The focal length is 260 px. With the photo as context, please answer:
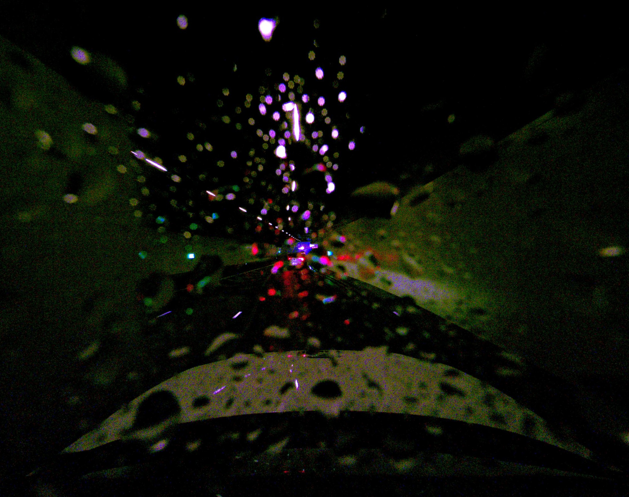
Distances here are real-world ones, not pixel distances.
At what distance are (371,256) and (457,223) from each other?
6.15 m

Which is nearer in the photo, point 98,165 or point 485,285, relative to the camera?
point 98,165

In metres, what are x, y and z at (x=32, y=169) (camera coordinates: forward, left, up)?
(2.03, 2.14, 0.59)

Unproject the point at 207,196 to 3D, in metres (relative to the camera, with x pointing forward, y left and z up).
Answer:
(15.60, 6.26, 2.99)

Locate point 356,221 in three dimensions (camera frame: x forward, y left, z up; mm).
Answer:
(13282, -2136, 1315)

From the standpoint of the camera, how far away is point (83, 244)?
2.44 metres

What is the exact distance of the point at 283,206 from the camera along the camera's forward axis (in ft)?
66.0

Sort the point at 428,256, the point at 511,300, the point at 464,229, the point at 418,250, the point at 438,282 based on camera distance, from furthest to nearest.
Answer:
1. the point at 418,250
2. the point at 428,256
3. the point at 438,282
4. the point at 464,229
5. the point at 511,300

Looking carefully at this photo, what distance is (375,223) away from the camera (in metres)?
10.6

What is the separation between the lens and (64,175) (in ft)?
7.48

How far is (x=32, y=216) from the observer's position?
202cm

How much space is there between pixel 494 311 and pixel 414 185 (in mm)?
3860

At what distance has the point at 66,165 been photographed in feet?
7.59

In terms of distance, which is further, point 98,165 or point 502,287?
point 502,287

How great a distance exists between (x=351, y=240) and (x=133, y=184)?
12089mm

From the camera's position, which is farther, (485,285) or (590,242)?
(485,285)

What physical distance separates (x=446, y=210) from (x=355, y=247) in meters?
8.40

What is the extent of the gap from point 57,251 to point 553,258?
496 centimetres

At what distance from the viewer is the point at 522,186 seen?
3439 millimetres

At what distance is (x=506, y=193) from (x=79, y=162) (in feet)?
16.4

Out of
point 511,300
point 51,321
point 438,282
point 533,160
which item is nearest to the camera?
point 51,321

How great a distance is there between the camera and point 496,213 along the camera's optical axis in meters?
3.93

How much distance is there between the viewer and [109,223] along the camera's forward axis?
2.74 metres
